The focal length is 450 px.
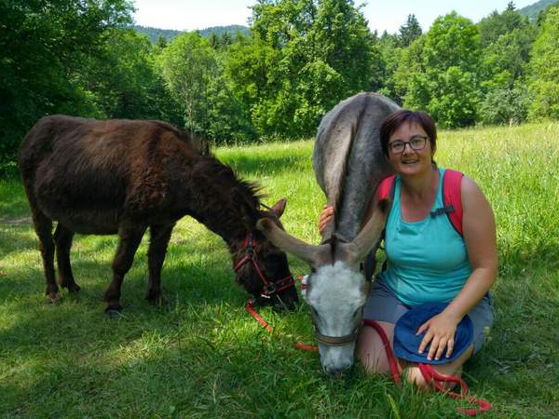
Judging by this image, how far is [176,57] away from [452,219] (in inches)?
2072

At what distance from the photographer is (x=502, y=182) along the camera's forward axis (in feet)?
20.1

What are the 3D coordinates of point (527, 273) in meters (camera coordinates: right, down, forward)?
(2.36, 0.61, 4.25)

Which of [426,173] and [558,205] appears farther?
[558,205]

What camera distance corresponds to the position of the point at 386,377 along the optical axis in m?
2.71

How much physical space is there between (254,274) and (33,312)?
229cm

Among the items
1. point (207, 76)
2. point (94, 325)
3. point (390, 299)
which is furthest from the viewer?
point (207, 76)

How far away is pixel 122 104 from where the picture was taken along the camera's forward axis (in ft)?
136

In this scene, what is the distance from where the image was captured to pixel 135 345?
351 centimetres

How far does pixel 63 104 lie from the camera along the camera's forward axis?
16.0 meters

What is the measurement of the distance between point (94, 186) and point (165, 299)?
1.26 meters

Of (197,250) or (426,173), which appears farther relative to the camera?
(197,250)

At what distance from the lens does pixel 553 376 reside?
282 centimetres

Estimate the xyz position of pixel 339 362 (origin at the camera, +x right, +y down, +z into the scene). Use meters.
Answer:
(0.36, 0.91, 2.65)

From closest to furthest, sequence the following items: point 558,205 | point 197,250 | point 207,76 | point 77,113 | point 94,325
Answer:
point 94,325 < point 558,205 < point 197,250 < point 77,113 < point 207,76

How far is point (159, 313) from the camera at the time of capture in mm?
4098

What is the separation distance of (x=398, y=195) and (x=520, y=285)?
1.84 metres

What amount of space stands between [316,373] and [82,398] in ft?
4.95

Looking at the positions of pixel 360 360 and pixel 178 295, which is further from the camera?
pixel 178 295

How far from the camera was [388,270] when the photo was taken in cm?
325

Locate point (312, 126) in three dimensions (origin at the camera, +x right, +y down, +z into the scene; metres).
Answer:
(2.54, -6.40, 34.22)

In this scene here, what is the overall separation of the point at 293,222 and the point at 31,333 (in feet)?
13.1

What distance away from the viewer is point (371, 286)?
3.22 m
